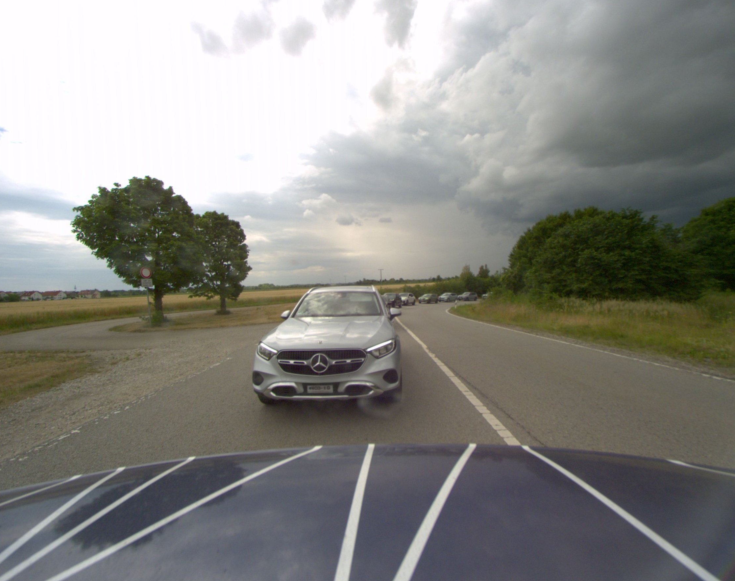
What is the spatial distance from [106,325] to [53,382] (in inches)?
691

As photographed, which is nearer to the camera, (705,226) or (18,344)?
(18,344)

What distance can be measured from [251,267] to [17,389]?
66.9 ft

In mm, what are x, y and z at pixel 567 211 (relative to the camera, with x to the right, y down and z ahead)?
(18864, -7400, 28064)

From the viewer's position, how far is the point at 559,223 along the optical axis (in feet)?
92.1

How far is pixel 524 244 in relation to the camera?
31043mm

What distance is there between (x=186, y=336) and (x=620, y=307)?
20294 mm

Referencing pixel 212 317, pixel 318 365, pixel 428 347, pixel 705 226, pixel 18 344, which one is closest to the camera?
pixel 318 365

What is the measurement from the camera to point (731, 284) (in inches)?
1250

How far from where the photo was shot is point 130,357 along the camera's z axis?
915cm

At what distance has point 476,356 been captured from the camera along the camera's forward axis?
737cm

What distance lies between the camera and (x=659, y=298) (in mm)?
16733

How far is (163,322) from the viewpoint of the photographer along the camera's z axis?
17956 mm

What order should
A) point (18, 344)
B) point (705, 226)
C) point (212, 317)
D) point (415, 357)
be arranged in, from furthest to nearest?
point (705, 226)
point (212, 317)
point (18, 344)
point (415, 357)

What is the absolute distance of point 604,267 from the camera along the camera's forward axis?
57.2 ft

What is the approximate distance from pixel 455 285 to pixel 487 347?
196 feet

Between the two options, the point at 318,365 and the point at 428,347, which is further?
the point at 428,347

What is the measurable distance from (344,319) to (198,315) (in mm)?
23208

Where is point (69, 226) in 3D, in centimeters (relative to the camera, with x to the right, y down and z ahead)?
(-1469, -313, 1503)

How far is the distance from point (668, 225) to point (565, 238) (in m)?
5.23

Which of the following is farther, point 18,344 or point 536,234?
point 536,234

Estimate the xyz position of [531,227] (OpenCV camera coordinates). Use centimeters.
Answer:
(1702, -645, 3087)

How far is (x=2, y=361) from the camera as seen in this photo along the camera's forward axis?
940 cm
